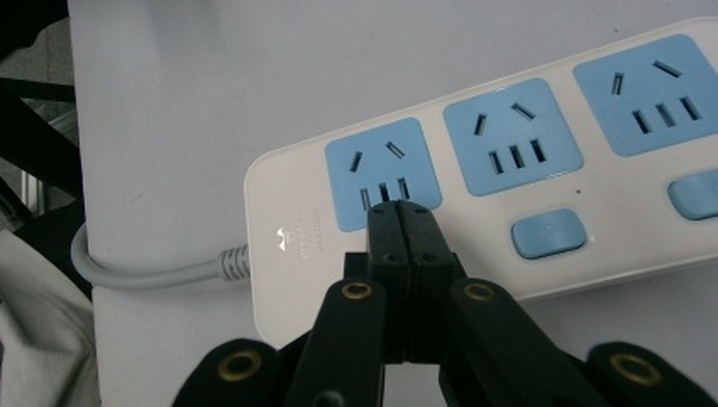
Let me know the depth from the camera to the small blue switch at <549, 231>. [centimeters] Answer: 10 cm
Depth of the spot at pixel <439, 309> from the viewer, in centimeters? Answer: 7 cm
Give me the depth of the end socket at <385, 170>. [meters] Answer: 0.12 m
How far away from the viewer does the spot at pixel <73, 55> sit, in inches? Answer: 10 in
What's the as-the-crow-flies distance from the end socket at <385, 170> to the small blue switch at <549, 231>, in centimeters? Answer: 5 cm
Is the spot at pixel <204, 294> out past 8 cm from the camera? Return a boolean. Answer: true
